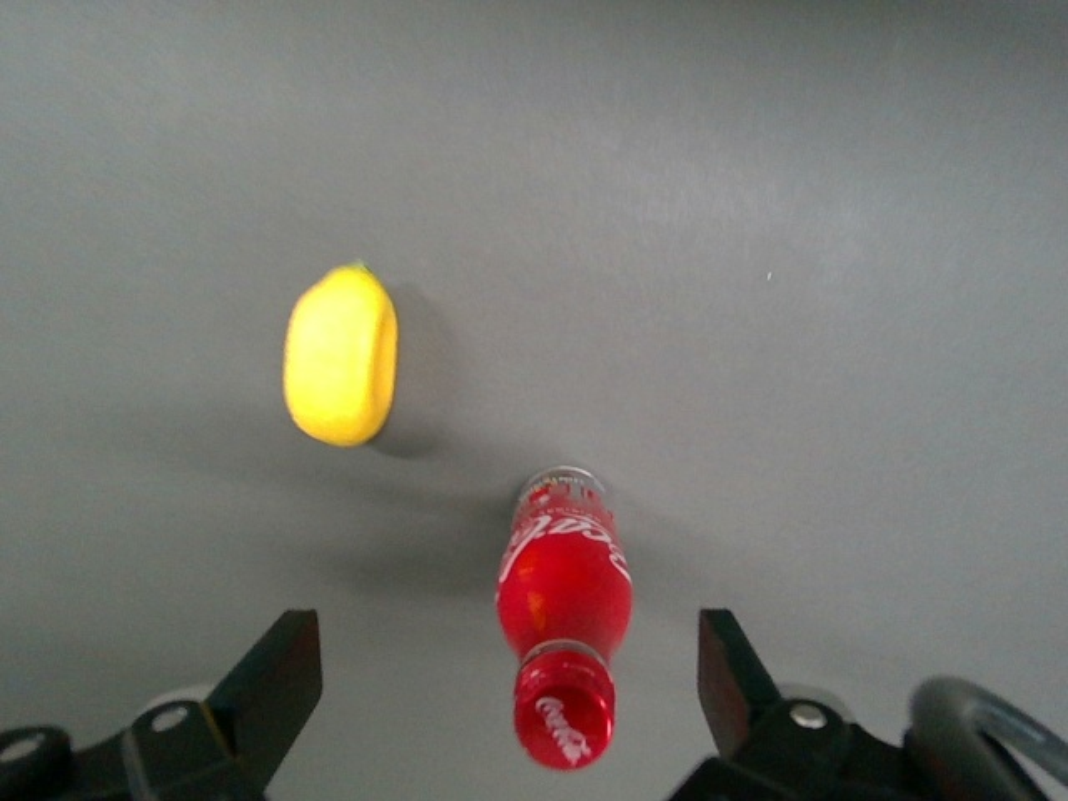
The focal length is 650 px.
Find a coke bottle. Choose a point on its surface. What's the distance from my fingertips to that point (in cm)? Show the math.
Where the fingertips would meet: pixel (501, 622), depth ≈ 15.5 cm
Coke bottle: pixel (561, 579), depth ≈ 20.6 cm
Ahead = object depth − fingertip depth = 20.6 − 15.5 = 5.1 cm
Right of the fingertips ≈ 1.6 cm
Down from the fingertips ≈ 0.4 cm
Total distance = √(ahead² + right² + down²) = √(5.1² + 1.6² + 0.4²) = 5.4 cm
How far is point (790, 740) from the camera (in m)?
0.09
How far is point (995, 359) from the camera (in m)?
0.32
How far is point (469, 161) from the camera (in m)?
0.31
